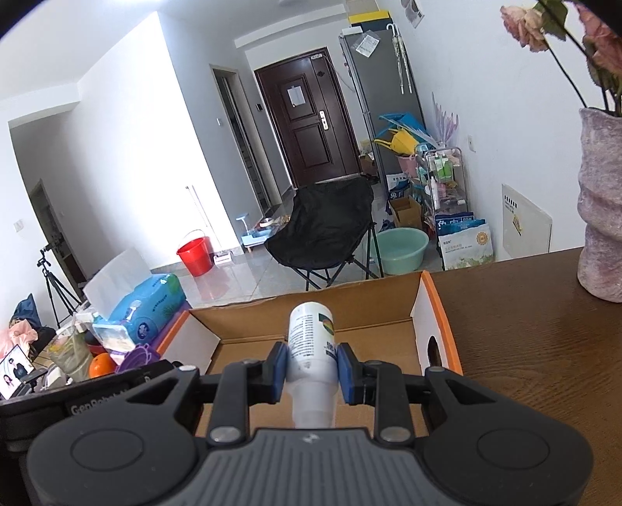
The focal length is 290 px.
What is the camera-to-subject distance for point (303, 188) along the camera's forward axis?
1.624m

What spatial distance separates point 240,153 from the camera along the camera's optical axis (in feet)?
10.175

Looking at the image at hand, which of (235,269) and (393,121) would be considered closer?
(393,121)

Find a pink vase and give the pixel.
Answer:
(601, 218)

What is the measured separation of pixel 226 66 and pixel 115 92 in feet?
5.061

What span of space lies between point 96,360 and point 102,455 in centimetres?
49.1

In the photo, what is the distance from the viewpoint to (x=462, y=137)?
1416 millimetres

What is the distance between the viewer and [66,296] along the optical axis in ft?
6.082

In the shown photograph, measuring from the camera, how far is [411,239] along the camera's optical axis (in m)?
1.768

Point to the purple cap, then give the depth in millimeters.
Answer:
[138,356], 194 millimeters

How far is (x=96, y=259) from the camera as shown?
10.502 feet

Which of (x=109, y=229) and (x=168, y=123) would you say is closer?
(x=168, y=123)

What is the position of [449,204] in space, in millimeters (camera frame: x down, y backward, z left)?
(-490, -1673, -886)

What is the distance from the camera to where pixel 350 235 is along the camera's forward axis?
1.431 meters

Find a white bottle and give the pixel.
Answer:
[311, 343]

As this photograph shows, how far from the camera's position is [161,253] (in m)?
2.964

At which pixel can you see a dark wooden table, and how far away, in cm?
(525, 331), 26.6 cm

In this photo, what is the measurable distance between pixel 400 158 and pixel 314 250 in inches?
57.19

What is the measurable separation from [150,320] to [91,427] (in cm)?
36.0

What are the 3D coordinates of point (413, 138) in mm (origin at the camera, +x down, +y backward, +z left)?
(-1141, -2023, -813)

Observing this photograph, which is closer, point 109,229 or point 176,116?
point 176,116
